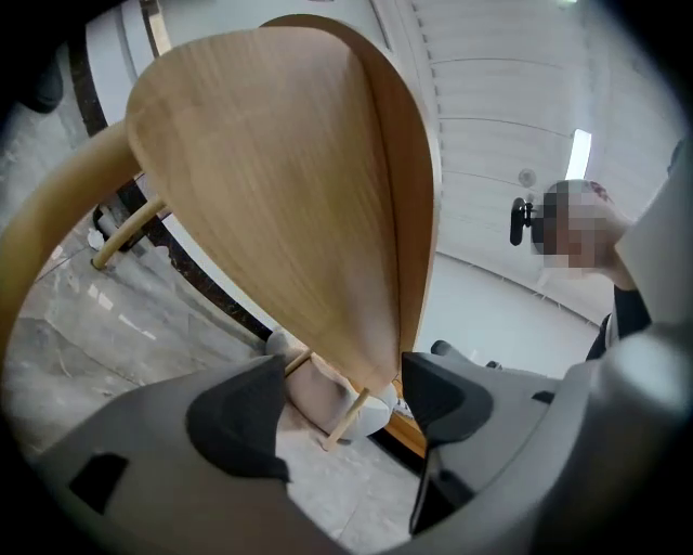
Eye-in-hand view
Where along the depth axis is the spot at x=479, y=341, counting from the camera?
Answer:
158.5 centimeters
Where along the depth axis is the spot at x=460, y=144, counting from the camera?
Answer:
145.6 centimeters
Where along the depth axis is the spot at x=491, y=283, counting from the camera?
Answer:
203.9 centimeters
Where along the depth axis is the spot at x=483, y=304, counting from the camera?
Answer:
187.6 centimeters
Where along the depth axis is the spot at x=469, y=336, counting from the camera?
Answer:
167.3 centimeters
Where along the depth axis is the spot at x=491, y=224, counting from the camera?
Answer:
185.7 centimeters
